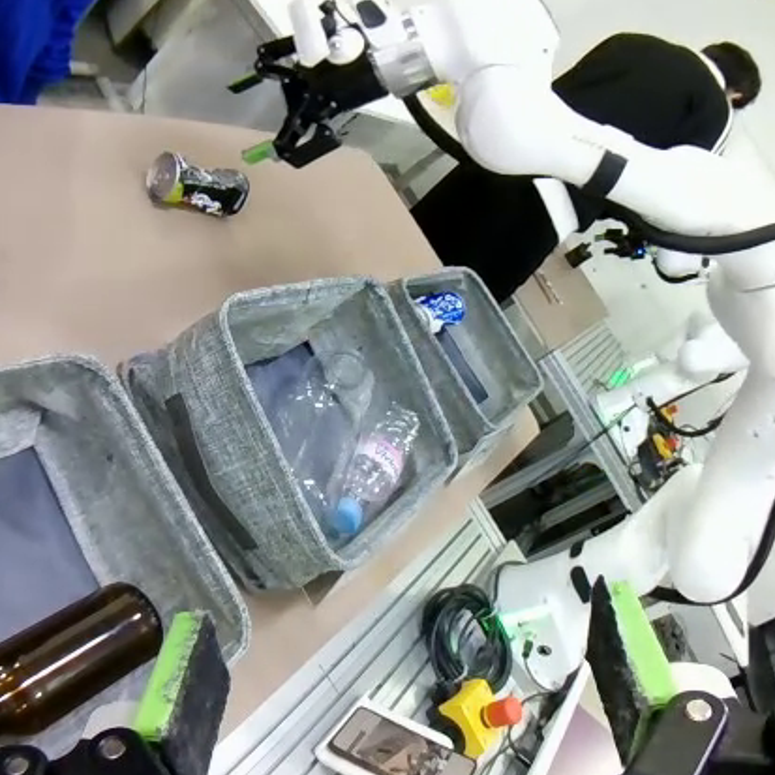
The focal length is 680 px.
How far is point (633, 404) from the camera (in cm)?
195.7
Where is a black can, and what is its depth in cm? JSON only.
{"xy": [214, 190], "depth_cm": 69.1}
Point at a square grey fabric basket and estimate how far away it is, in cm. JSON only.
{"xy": [194, 395], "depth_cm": 47.8}
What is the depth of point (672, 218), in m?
0.544
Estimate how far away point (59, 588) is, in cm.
40.7
